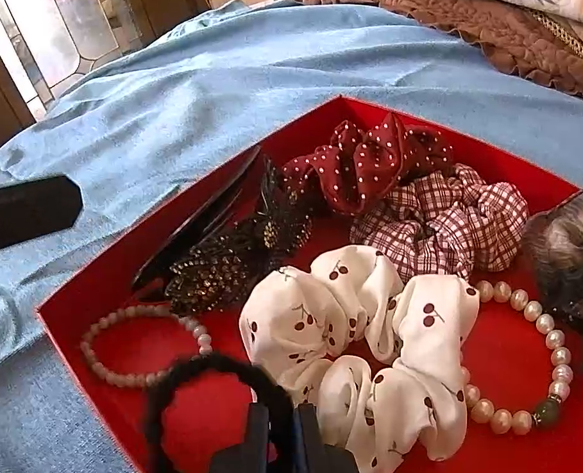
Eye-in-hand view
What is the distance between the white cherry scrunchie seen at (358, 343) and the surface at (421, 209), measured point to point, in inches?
About 3.0 in

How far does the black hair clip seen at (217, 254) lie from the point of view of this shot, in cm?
About 16.6 cm

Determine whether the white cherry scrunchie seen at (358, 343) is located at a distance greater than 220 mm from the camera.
No

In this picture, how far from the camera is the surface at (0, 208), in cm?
About 8.5 cm

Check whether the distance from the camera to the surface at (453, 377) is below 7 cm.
No

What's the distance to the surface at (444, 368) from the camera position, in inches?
About 4.3 in

